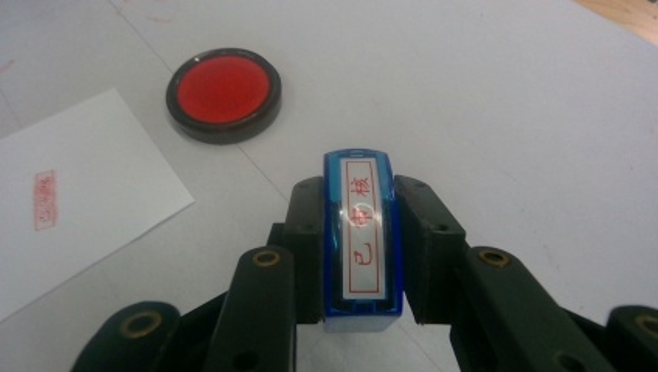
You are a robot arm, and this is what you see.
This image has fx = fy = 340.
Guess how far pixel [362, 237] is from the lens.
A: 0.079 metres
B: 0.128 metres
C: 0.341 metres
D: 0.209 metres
A
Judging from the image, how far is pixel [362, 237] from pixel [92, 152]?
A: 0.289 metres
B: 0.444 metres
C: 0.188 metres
C
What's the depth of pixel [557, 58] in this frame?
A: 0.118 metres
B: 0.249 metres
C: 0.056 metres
B
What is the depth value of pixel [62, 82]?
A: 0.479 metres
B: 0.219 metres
B
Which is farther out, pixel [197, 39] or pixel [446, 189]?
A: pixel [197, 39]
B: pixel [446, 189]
A
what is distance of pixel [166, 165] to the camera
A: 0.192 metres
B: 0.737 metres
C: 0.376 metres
A
